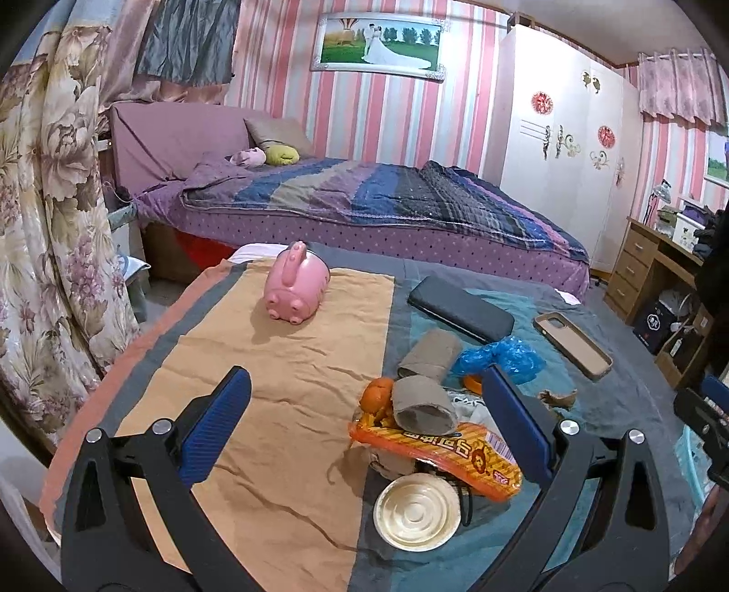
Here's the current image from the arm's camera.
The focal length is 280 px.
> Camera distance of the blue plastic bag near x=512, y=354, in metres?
roughly 0.250 metres
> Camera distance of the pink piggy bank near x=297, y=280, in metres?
roughly 0.316 metres
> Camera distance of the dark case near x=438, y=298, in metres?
roughly 0.388 metres
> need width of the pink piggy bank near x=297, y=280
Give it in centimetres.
roughly 7.1 centimetres
